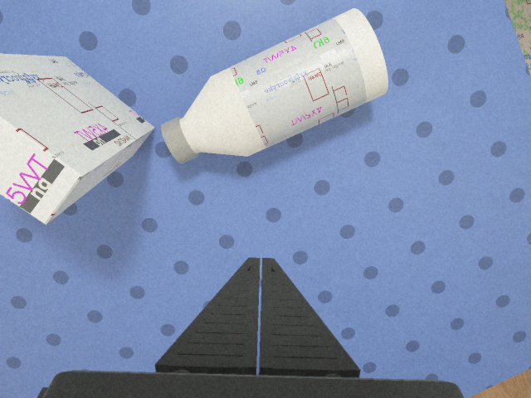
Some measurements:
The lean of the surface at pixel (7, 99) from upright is 0 degrees.
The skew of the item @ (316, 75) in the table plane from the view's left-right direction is 24 degrees.
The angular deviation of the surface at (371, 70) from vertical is 75 degrees.
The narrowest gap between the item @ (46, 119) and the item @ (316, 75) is 0.013 m.
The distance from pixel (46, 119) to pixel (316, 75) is 0.148 m.
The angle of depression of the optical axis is 72 degrees.
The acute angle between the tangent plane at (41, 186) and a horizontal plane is 0 degrees.
